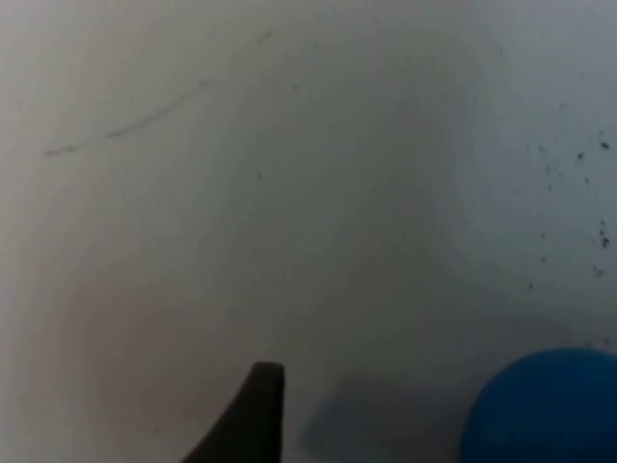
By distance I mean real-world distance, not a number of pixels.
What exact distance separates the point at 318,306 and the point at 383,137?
3.9cm

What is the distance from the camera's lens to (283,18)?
12.3 cm

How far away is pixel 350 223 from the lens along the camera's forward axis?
12.6 centimetres

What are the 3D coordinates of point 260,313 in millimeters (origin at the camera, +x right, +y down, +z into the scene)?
(-10, 14, 127)

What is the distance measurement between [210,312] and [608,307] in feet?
0.285

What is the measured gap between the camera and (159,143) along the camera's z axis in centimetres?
12.3

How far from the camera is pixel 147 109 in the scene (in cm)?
12.3

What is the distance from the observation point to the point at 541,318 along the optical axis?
5.09 inches

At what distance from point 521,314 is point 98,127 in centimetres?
9.8

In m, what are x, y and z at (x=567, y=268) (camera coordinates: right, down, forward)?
(0.056, 0.004, 0.129)

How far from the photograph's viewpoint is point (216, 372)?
0.418ft

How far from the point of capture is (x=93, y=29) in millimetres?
121

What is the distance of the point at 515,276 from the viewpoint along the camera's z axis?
128mm

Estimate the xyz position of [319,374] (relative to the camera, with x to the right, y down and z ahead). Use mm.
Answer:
(3, 28, 128)

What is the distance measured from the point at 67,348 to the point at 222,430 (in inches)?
2.17

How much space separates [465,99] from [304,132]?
3.5 cm

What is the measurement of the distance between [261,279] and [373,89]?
0.154ft

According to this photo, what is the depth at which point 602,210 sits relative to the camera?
5.04 inches
